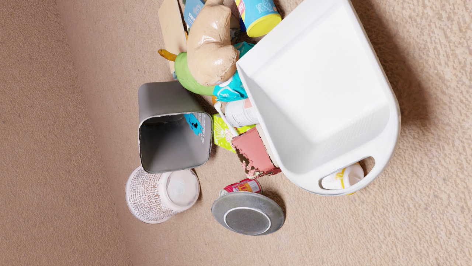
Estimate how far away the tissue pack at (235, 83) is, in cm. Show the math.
Edges: (236, 43), (229, 101)
Actual span ≈ 12.8 cm
Span in pixels = √((236 − 229)² + (101 − 43)²) = 58 px
Focal length ≈ 340 px
Depth = focal length × actual span / span in pixels = 340 × 12.8 / 58 = 75.0 cm
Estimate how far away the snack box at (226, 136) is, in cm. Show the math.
Edges: (213, 114), (254, 127)
Actual span ≈ 11.1 cm
Span in pixels = √((254 − 213)² + (127 − 114)²) = 43 px
Depth = focal length × actual span / span in pixels = 340 × 11.1 / 43 = 87.8 cm
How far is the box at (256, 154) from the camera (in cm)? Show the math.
Edges: (251, 128), (272, 175)
Actual span ≈ 9.9 cm
Span in pixels = √((272 − 251)² + (175 − 128)²) = 51 px
Depth = focal length × actual span / span in pixels = 340 × 9.9 / 51 = 66.0 cm
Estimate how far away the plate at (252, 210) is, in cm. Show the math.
Edges: (211, 208), (285, 218)
Actual span ≈ 17.8 cm
Span in pixels = √((285 − 211)² + (218 − 208)²) = 75 px
Depth = focal length × actual span / span in pixels = 340 × 17.8 / 75 = 80.7 cm
